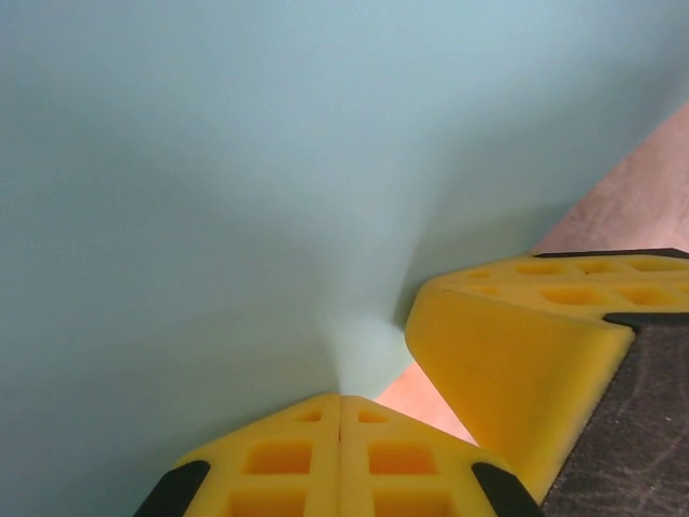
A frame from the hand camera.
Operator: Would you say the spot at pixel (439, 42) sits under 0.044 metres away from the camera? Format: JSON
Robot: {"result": false}
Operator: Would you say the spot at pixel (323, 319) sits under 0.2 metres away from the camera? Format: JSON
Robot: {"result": true}
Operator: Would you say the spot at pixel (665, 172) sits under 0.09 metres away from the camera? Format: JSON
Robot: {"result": false}
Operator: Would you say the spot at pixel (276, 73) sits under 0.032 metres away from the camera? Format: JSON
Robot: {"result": false}
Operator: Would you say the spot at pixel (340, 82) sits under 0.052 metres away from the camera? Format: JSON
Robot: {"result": false}
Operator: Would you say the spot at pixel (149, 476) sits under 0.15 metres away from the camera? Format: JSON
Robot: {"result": true}
